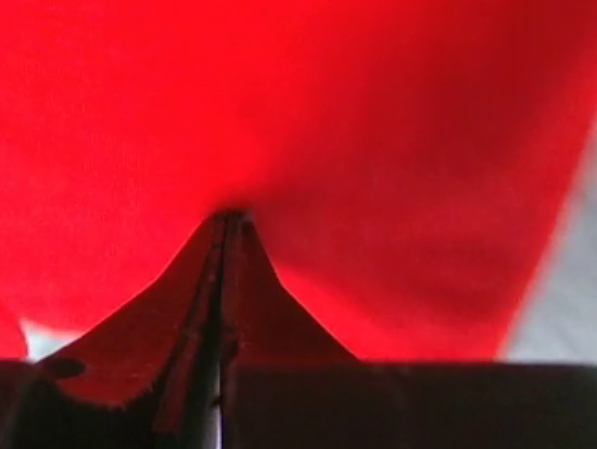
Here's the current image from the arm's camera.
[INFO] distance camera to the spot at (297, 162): 135 mm
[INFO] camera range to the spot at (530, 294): 157 mm
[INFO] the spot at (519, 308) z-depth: 163 mm
